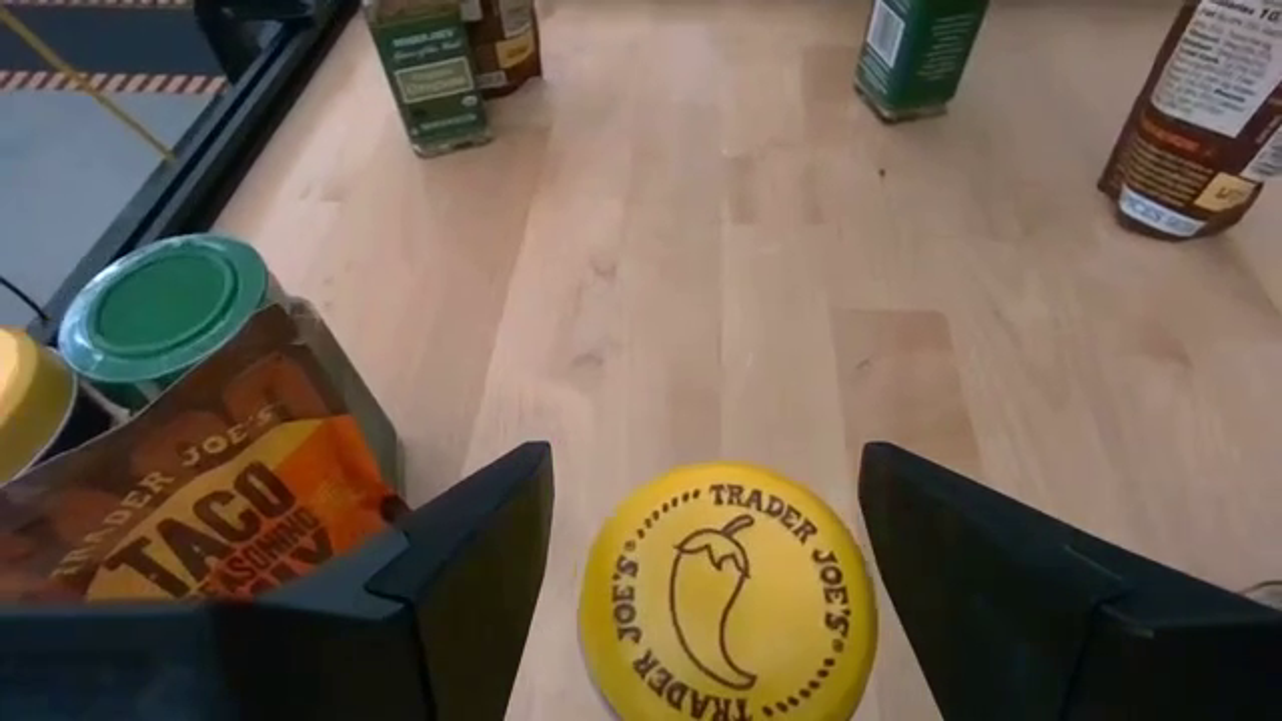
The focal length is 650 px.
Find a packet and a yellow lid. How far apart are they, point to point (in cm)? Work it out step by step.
Packet: pixel (1194, 159), depth ≈ 27.3 cm
Yellow lid: pixel (728, 613), depth ≈ 10.1 cm
Gap in the image plane ≈ 25.4 cm
Depth gap = 27.3 − 10.1 = 17.2 cm
Total distance = √(gap in the image plane² + depth gap²) = √(25.4² + 17.2²) = 30.7 cm
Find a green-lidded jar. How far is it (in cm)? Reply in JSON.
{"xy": [171, 301], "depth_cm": 14.6}
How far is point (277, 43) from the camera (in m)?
0.387
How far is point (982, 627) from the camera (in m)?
0.074
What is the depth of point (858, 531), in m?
0.220
